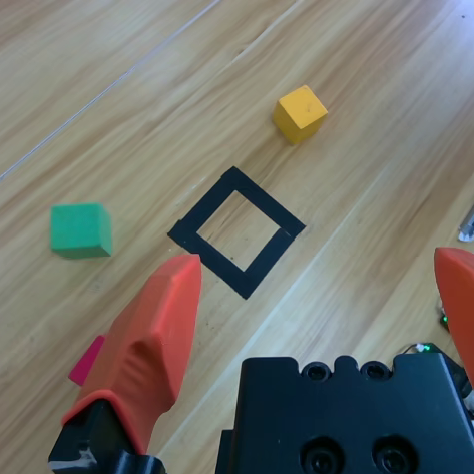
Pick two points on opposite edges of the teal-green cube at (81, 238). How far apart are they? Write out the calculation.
True span ≈ 5.1 cm
Endpoints: (81, 204), (81, 258)
Apparent span = 258 - 204 = 54 px
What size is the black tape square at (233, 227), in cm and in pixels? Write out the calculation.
True span ≈ 10.1 cm
Endpoints: (200, 200), (275, 262)
Apparent span = √((275 - 200)² + (262 - 200)²) = 97 px
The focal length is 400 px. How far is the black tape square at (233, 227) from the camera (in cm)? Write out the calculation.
Distance = focal length · true span / apparent span = 400 · 10.1 / 97 = 41.6 cm
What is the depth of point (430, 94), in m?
0.506
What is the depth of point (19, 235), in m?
0.367
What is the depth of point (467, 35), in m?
0.545
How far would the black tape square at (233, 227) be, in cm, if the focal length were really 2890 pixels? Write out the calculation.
Distance = focal length · true span / apparent span = 2890 · 10.1 / 97 = 300.9 cm
